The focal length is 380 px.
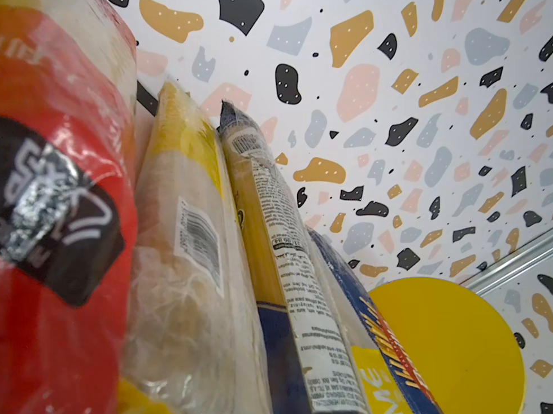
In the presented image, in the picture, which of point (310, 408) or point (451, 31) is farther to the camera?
point (451, 31)

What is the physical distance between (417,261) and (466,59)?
0.329m

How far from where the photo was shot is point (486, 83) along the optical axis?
0.528 m

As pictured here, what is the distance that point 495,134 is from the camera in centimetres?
58.6

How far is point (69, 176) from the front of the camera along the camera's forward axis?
67mm

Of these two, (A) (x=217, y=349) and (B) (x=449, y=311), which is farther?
(B) (x=449, y=311)

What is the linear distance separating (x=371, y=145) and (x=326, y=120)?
0.081 metres

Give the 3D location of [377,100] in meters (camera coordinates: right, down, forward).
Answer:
(0.112, -0.115, 0.484)

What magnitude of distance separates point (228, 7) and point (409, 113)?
0.264 meters

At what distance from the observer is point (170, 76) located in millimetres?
374

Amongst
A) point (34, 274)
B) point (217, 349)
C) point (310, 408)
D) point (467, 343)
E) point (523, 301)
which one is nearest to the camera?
point (34, 274)

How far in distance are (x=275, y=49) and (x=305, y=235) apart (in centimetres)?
22.3

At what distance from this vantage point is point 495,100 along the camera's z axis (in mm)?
551

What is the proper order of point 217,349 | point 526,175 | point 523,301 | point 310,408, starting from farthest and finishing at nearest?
point 523,301 > point 526,175 > point 310,408 > point 217,349

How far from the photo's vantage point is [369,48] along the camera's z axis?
1.450 ft

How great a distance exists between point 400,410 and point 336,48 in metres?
0.328

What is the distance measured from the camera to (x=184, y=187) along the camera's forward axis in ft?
0.523

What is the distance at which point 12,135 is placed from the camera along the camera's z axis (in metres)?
0.059

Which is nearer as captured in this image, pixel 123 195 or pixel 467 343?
pixel 123 195

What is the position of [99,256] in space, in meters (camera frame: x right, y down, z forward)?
(-0.035, 0.009, 0.070)

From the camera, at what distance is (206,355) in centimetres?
9.7

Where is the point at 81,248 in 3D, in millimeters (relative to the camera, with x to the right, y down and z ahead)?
(-37, 7, 66)

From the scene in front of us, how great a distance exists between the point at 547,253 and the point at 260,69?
644 millimetres
